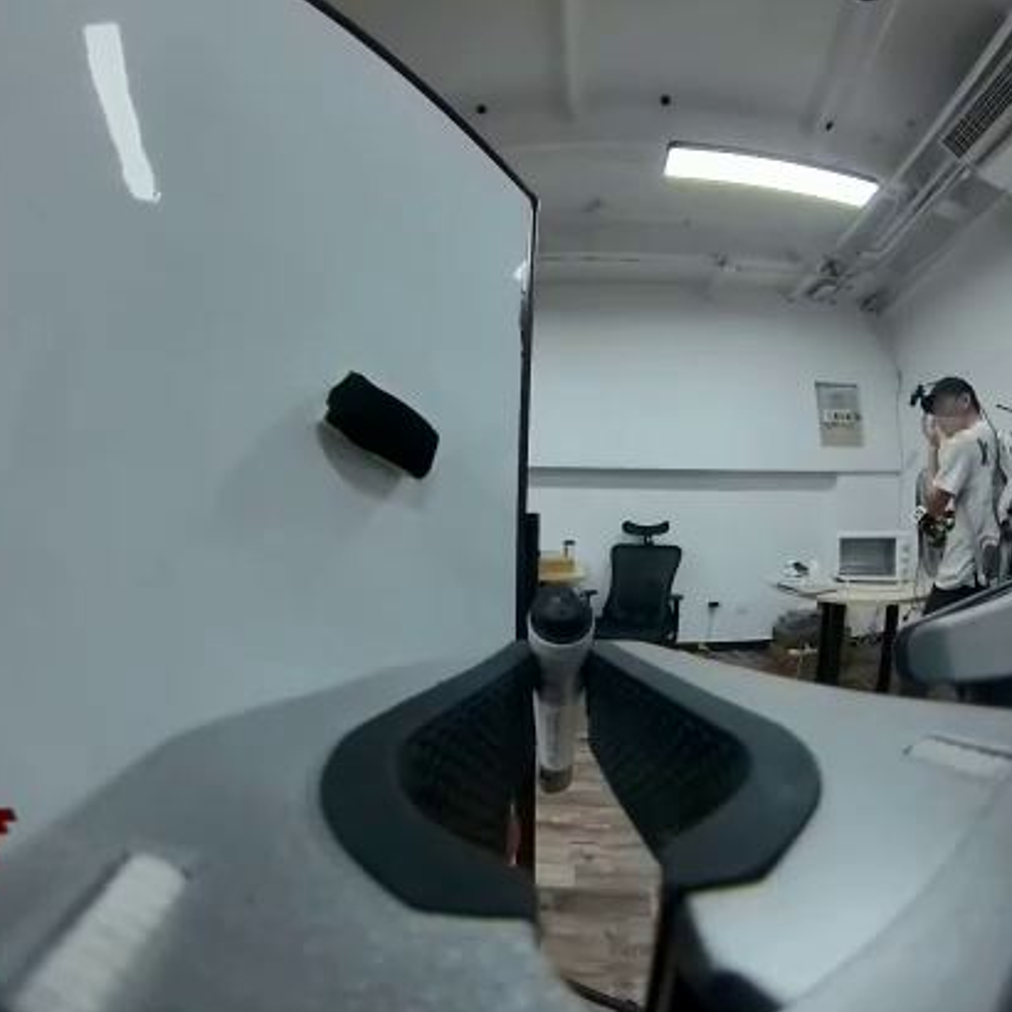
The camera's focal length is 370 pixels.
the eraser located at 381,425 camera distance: 315 mm
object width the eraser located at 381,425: 56 mm
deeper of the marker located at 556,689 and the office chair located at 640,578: the office chair
